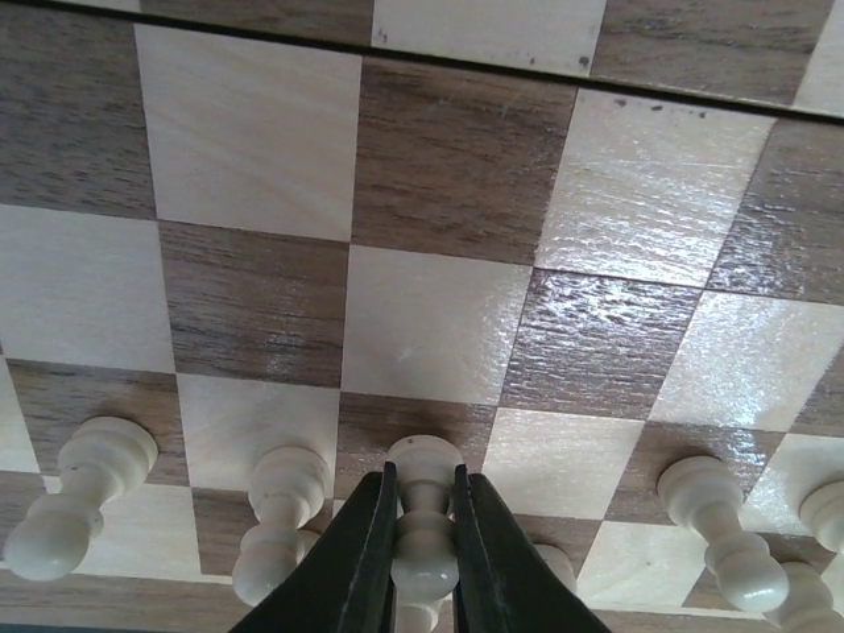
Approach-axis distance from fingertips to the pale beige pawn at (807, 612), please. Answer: 6 millimeters more.
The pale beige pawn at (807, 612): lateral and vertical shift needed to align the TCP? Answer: Slide 87 millimeters to the right and 39 millimeters down.
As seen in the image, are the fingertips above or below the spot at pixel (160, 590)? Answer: In the image, the fingertips are above the spot at pixel (160, 590).
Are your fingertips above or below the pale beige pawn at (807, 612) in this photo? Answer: In the photo, the fingertips are above the pale beige pawn at (807, 612).
